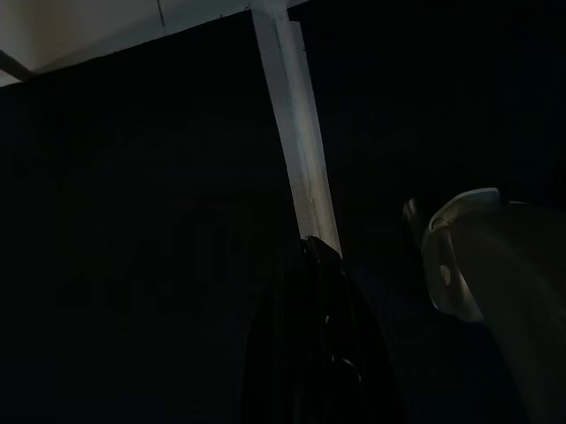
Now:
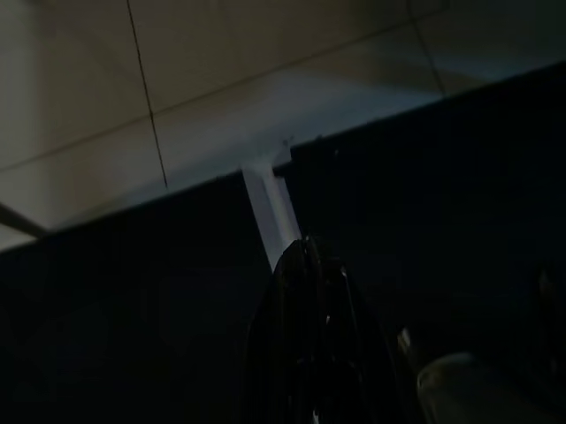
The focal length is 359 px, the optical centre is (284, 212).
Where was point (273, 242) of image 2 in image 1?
[283, 100]
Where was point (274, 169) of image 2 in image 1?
[289, 9]
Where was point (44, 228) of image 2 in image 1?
[28, 69]
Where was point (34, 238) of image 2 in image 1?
[19, 81]
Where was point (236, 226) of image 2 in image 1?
[241, 77]
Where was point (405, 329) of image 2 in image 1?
[412, 200]
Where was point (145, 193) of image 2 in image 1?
[139, 33]
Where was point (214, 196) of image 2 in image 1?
[218, 40]
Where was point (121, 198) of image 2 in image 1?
[112, 37]
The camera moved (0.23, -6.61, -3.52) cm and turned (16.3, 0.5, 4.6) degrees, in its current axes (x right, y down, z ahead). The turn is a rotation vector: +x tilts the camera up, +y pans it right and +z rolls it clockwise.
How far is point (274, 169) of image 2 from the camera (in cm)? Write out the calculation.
Match in image 1: (289, 9)
Lens distortion: small
Corrected for the turn = (289, 9) rotated by (-16.3, -0.5, -4.6) degrees = (275, 128)
Disparity in y = 128 - 169 = -41 px
Pixels from centre = 128 - 212 = -84 px
Depth = (focal length · move down - pixels from centre · move ahead) / disparity = (359 · (-6.61) - (-84) · (-3.52)) / (-41) = (-2372.99 - 295.68) / (-41) = -2668.67 / (-41) = 65.1 cm
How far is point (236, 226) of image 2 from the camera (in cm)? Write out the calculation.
Match in image 1: (241, 77)
Lens distortion: small
Corrected for the turn = (241, 77) rotated by (-16.3, -0.5, -4.6) degrees = (234, 188)
Disparity in y = 188 - 226 = -38 px
Pixels from centre = 188 - 212 = -24 px
Depth = (focal length · move down - pixels from centre · move ahead) / disparity = (359 · (-6.61) - (-24) · (-3.52)) / (-38) = (-2372.99 - 84.48) / (-38) = -2457.47 / (-38) = 64.7 cm
